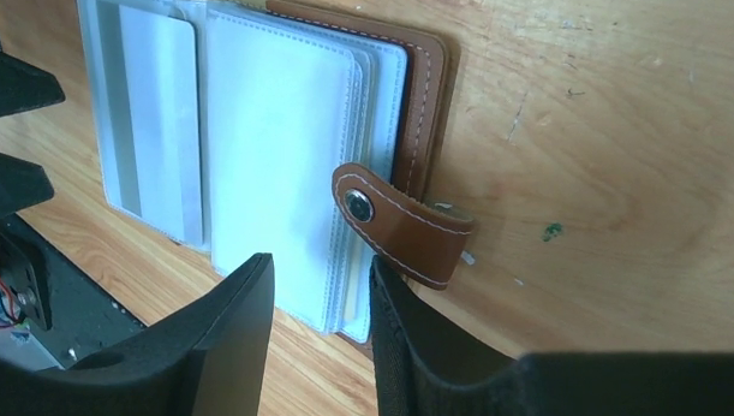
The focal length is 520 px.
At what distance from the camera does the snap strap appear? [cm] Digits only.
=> 12.9
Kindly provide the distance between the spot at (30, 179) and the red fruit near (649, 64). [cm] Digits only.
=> not found
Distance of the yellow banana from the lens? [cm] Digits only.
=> no yellow banana visible
